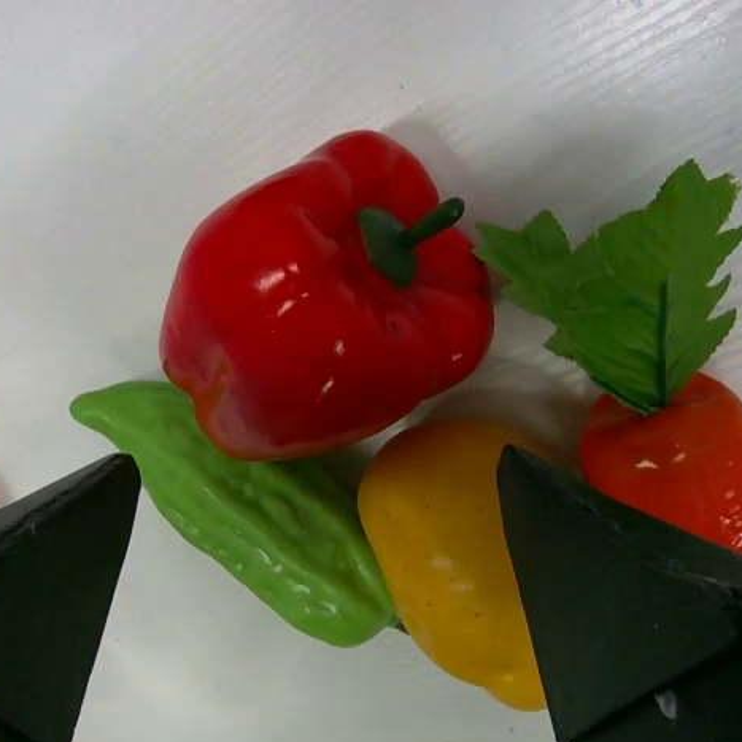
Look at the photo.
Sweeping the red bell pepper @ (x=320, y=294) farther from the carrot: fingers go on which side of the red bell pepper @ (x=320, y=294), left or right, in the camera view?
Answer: Right.
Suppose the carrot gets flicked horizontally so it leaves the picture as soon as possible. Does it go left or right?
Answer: Right.
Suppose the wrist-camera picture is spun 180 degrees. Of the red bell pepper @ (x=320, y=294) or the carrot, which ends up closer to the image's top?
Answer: The carrot.
